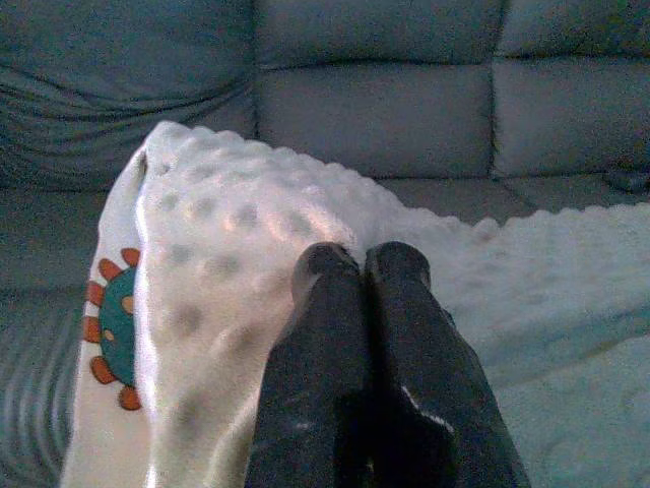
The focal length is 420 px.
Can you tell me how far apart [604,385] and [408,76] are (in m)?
0.911

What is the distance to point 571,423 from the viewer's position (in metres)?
0.095

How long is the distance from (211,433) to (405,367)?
1.69 inches

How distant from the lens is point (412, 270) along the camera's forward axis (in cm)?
8.4

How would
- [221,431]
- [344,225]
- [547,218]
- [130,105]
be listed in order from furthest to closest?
1. [130,105]
2. [547,218]
3. [344,225]
4. [221,431]

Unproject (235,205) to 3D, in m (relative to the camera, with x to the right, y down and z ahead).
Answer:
(-0.028, -0.012, 0.124)

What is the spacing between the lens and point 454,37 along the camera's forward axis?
0.888m

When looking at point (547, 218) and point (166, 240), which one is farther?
point (547, 218)

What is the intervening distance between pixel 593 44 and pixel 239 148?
1.084m

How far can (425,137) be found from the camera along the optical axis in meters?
0.929

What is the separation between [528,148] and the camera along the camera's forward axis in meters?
0.958

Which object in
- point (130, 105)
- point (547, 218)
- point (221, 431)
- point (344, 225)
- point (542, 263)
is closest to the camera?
point (221, 431)

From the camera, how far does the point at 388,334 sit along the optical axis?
0.215 feet

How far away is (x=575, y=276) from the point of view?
0.463 feet

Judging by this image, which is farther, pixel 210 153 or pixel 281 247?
pixel 210 153

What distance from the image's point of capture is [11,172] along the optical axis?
79.2 centimetres

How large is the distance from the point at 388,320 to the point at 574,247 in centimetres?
13.5

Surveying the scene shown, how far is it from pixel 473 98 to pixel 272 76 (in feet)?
1.490

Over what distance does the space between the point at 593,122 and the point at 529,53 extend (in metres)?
0.221

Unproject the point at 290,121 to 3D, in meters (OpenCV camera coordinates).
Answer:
(-0.084, -0.271, 0.900)

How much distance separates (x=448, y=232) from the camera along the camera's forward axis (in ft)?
0.543

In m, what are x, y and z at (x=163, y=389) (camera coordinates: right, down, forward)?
(-0.034, 0.029, 0.084)
